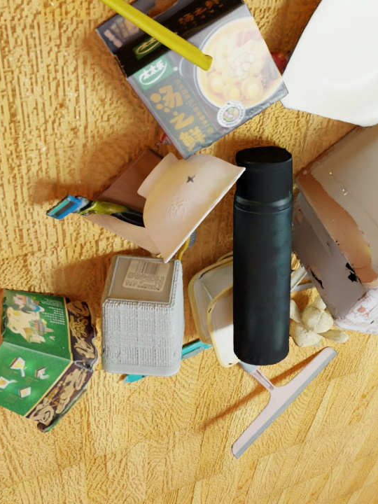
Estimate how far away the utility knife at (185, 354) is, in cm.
90.9
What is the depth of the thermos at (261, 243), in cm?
72.2
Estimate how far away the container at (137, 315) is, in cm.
72.3
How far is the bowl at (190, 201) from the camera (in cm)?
60.9
